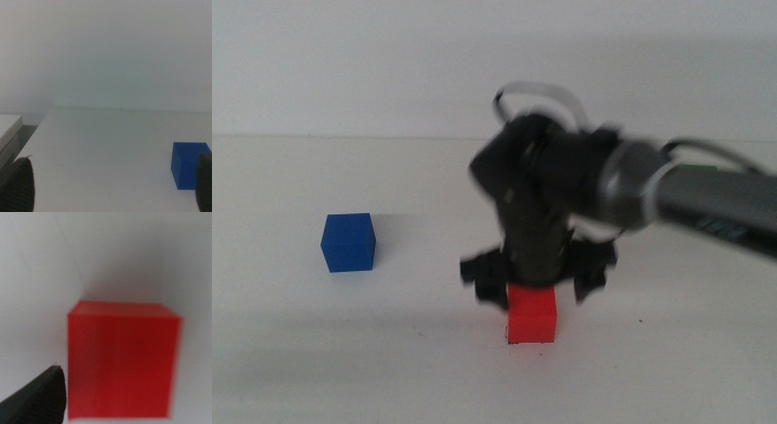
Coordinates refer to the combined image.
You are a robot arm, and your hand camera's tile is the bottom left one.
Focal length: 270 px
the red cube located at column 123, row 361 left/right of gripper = left
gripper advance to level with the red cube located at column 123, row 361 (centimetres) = 1.4
